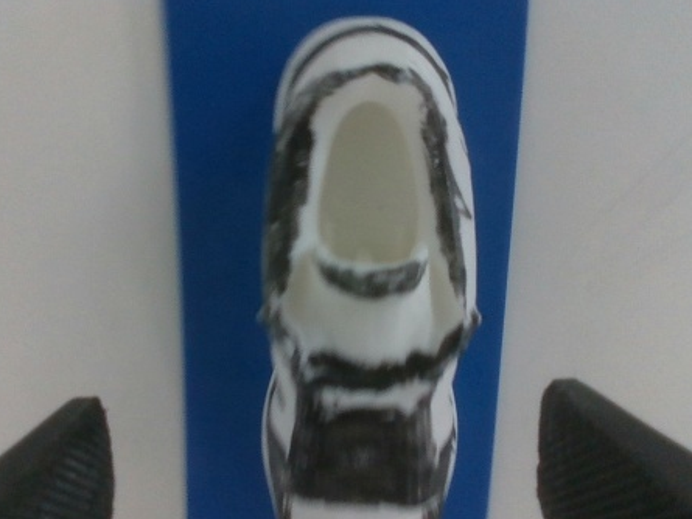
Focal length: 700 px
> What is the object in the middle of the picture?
It is a small white shoe with black markings, possibly a toy or model.
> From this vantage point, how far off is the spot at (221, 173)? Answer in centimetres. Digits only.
20.9
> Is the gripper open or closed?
The gripper is open, with its two dark fingers apart at the lower left and lower right.
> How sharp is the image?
Soft and somewhat blurry.
